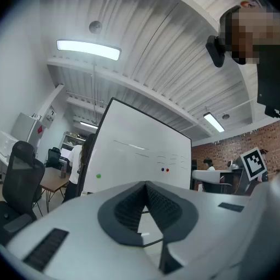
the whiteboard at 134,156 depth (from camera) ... 0.7 m
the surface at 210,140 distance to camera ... 3.0 m
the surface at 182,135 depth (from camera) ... 1.1 m
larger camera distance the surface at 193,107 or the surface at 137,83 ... the surface at 193,107
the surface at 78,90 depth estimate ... 2.1 m
